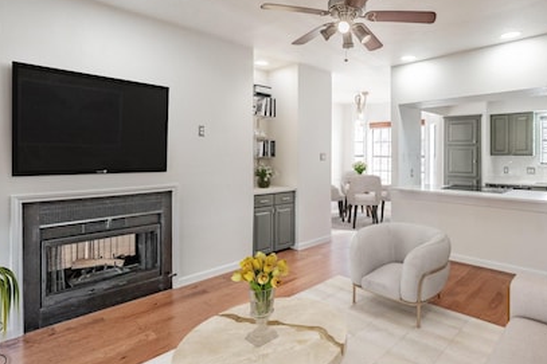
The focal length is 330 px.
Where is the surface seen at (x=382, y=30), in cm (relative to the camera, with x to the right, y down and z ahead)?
(119, -165, 332)

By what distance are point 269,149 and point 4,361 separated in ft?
11.5

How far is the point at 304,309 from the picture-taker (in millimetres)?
2191

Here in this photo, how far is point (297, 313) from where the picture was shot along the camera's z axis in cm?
215

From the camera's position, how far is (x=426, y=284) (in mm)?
2592

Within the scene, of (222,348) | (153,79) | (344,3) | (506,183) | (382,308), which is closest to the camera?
(222,348)

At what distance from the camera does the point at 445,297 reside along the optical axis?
312 centimetres

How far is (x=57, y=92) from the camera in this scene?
118 inches

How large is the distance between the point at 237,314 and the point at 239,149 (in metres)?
2.41

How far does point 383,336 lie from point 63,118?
10.3ft

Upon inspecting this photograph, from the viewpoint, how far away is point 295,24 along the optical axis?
333 cm

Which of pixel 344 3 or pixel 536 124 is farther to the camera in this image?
pixel 536 124

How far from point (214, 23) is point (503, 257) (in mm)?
4263

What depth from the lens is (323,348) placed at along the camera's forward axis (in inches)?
69.5

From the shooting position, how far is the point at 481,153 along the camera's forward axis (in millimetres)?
5305

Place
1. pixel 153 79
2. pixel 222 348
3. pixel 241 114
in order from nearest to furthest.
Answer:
pixel 222 348, pixel 153 79, pixel 241 114

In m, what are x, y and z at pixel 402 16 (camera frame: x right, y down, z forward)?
(0.92, -1.17, 2.14)

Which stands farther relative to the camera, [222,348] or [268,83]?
[268,83]

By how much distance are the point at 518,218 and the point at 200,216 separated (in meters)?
3.71

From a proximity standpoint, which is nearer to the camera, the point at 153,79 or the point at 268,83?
the point at 153,79

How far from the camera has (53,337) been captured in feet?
9.81

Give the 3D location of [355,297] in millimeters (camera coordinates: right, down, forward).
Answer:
(805, 1087, 3127)

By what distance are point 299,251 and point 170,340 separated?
2410 millimetres
